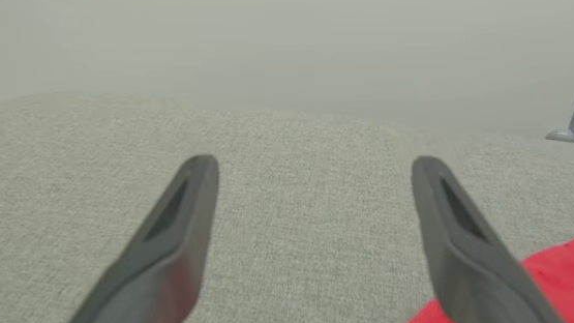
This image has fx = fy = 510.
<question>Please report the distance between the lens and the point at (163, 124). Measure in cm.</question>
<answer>40.5</answer>
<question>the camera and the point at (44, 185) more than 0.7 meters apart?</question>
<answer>nope</answer>
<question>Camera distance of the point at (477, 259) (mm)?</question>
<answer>76</answer>
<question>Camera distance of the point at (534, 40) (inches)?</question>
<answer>24.1</answer>
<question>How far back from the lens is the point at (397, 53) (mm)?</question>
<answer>659</answer>
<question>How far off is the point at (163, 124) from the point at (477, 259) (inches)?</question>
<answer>14.0</answer>
